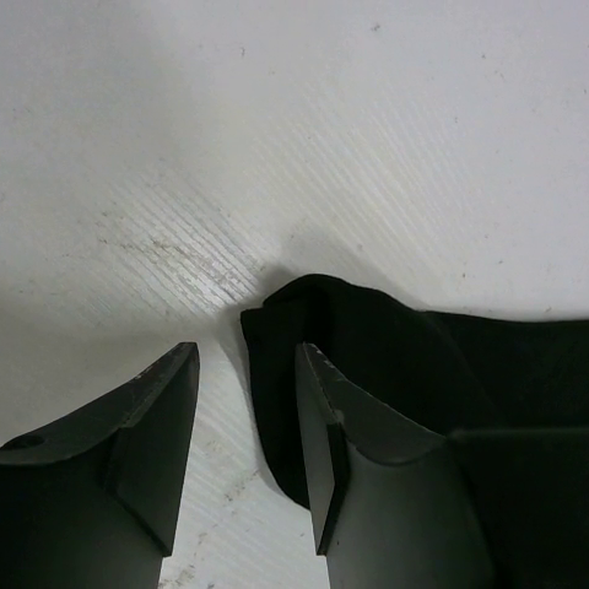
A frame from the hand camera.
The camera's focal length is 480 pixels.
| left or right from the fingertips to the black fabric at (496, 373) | Right. |
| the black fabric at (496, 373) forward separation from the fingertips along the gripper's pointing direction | 1.7 inches. |
